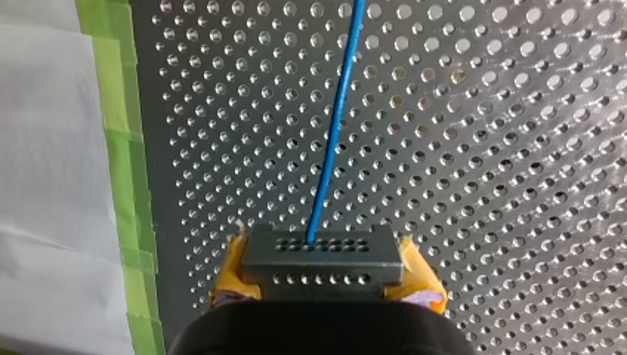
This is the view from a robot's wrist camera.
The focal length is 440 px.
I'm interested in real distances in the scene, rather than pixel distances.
### Calculate the distance from the point at x=250, y=247 to the point at x=87, y=209.
about 405 millimeters

### At what distance from the camera does the point at x=518, y=96 appear?
about 299 millimeters

### Could you estimate how far the point at x=367, y=111 is from the camera?
about 331 millimeters

### How far from the camera would you say the point at x=468, y=132 is?
about 317 millimeters

### Where along the depth axis is the point at x=509, y=88, counting from the camera?
about 298 millimeters

### From where the camera sits, does the point at x=93, y=182 lie nearer than the point at x=250, y=247?
no

